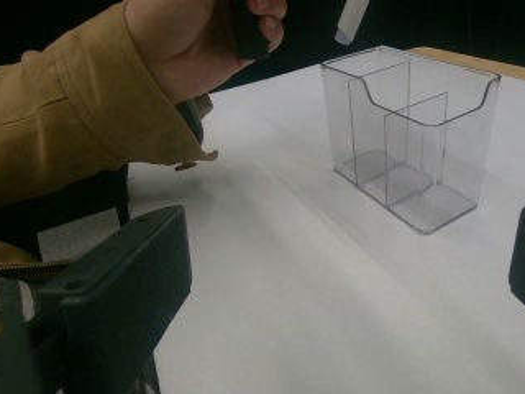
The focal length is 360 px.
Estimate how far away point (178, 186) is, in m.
0.35
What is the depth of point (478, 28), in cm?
168.3
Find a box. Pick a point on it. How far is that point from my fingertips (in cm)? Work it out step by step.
Where the fingertips would meet: pixel (339, 217), depth ~ 11.2 cm
Box: pixel (383, 77), depth ~ 28.0 cm
Ahead = object depth - fingertip depth = 28.0 - 11.2 = 16.8 cm
Right of the fingertips ~ 4.8 cm
Down from the fingertips ~ -10.0 cm
Total distance = sqrt(ahead**2 + right**2 + down**2) = sqrt(16.8**2 + 4.8**2 + (-10.0)**2) = 20.1 cm
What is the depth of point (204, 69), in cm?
27.4
